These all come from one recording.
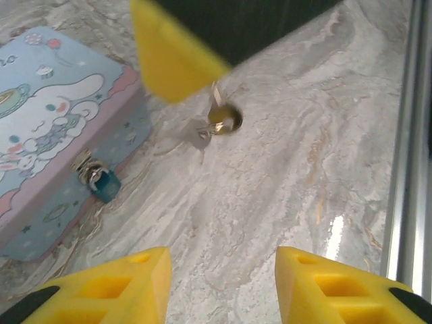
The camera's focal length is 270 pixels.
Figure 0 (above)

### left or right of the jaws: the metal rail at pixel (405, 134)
right

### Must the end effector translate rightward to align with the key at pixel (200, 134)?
No

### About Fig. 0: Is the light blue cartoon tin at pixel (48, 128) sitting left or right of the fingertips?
left

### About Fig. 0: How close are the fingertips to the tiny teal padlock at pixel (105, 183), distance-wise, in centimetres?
17.1

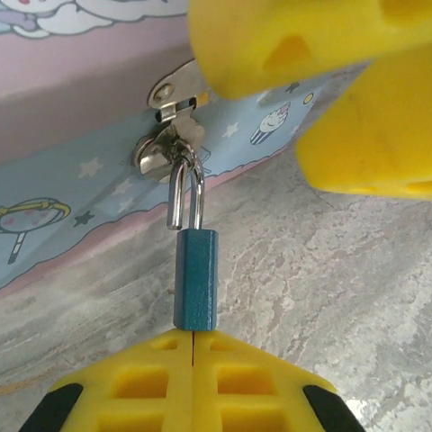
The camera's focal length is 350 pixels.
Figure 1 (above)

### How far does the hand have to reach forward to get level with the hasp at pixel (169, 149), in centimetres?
2.0

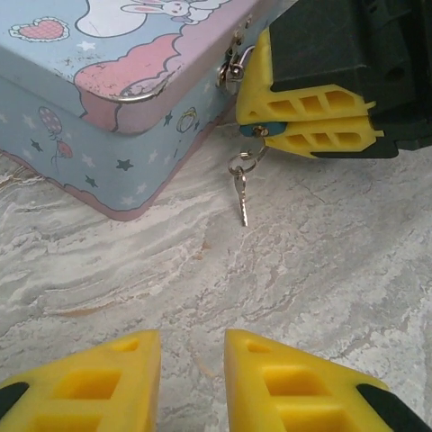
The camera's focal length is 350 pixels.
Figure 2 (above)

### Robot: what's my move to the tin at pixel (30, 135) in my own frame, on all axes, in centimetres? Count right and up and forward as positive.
-6.9, 3.6, 8.4

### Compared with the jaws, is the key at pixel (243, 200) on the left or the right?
right

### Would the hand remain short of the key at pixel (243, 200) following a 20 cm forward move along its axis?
No

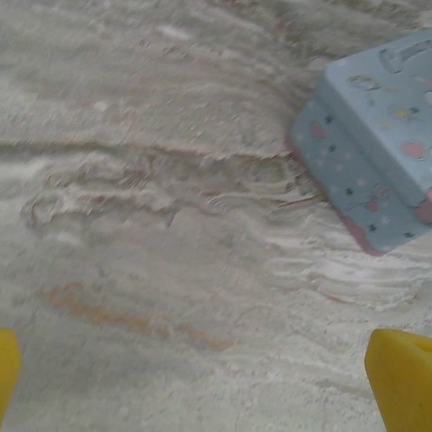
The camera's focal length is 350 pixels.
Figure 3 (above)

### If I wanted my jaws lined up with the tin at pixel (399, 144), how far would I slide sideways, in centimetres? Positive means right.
13.1

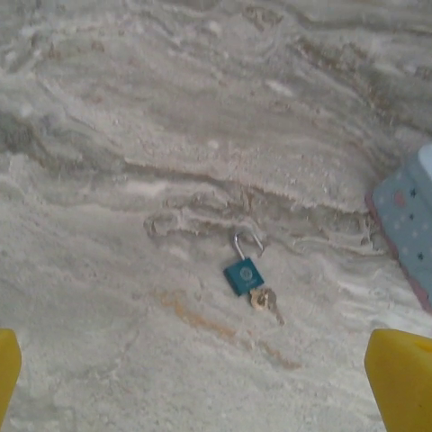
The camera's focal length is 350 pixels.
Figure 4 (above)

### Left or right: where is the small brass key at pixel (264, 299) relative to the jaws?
right

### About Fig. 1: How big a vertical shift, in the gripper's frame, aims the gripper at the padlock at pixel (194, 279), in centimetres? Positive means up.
1.8

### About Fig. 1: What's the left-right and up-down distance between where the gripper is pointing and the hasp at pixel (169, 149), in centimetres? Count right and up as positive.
-0.5, 4.7

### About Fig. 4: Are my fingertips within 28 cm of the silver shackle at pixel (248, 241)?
Yes

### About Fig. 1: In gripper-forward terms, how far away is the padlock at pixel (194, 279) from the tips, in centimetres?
0.5

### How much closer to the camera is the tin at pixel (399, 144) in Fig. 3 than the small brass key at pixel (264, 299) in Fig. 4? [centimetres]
6.0

